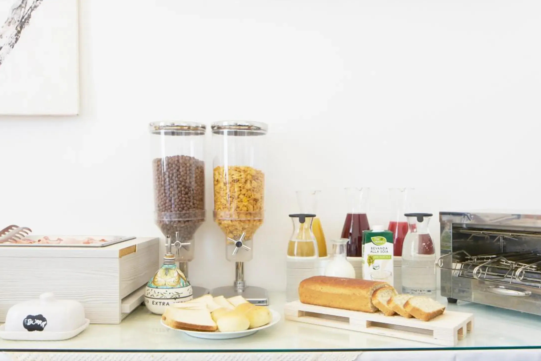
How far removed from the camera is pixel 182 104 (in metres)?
1.49

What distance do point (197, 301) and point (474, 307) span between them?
0.69m

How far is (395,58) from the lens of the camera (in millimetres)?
1488

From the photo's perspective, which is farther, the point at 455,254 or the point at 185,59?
the point at 185,59

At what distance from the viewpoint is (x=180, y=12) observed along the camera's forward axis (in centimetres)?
150

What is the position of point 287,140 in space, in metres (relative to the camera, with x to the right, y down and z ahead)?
(0.05, -0.12, 1.48)

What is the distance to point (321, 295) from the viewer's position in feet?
3.53

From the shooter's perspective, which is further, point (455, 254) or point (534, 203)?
point (534, 203)

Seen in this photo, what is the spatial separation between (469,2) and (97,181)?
1269 millimetres

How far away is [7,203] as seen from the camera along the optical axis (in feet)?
4.89

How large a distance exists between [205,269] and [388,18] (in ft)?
3.14

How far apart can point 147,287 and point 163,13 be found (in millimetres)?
845

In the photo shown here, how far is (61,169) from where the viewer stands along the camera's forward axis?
58.7 inches

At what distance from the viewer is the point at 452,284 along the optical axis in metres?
1.19

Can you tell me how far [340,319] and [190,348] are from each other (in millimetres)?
360

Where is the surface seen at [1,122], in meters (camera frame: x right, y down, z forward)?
(-0.83, -0.18, 1.50)

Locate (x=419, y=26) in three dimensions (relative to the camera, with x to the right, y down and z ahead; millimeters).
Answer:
(458, -470, 1486)

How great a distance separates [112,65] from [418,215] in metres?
1.01

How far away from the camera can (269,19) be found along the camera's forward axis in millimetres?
1498

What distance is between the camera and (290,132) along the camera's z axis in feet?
4.87

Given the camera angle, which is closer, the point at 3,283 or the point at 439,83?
the point at 3,283
